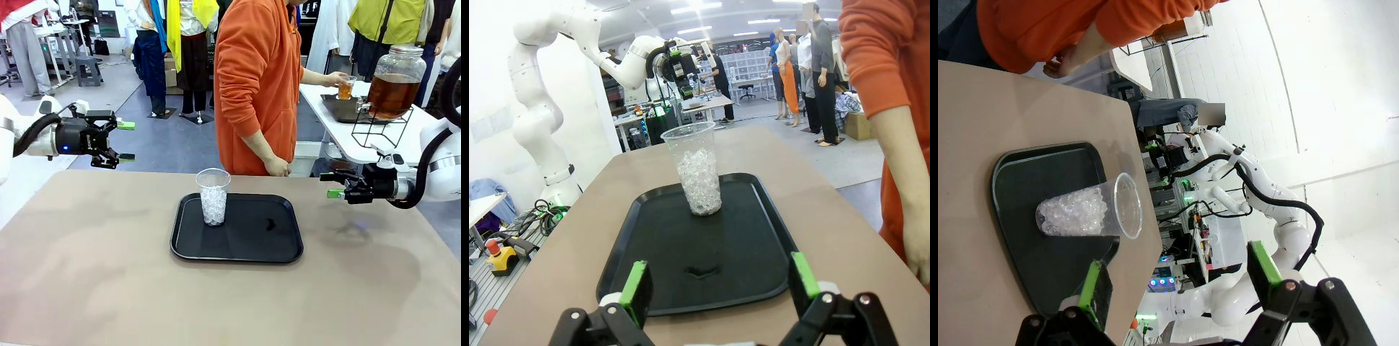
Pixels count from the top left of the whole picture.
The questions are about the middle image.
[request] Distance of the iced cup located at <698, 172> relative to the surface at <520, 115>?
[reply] Approximately 0.638 meters
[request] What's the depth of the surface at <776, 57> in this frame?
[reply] Approximately 4.198 meters
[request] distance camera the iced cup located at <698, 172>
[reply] Approximately 0.399 meters
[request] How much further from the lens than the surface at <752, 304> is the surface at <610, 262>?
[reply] Approximately 0.102 meters
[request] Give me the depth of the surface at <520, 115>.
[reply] Approximately 0.672 meters
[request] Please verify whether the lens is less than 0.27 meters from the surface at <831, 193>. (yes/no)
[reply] No
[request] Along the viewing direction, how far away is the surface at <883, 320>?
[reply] Approximately 0.069 meters
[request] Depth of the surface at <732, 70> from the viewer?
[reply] Approximately 5.405 meters
